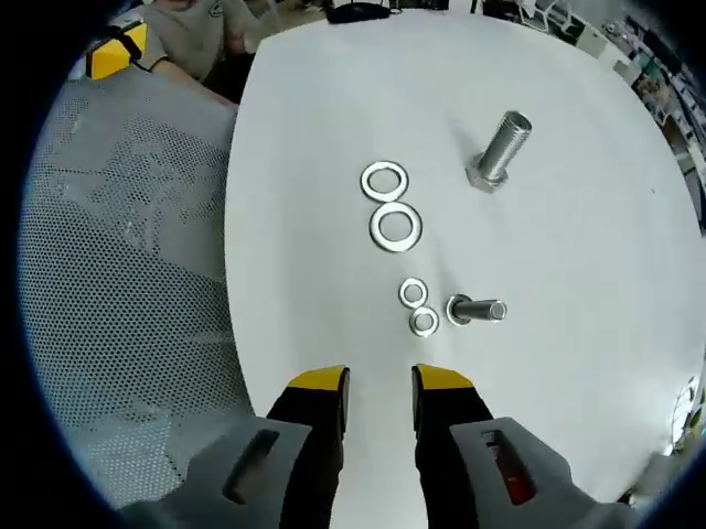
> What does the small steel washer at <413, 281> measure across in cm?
1.9 cm
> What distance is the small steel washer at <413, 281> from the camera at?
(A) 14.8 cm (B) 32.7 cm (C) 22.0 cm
(A) 14.8 cm
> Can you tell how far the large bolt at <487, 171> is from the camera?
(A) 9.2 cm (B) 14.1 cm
(B) 14.1 cm
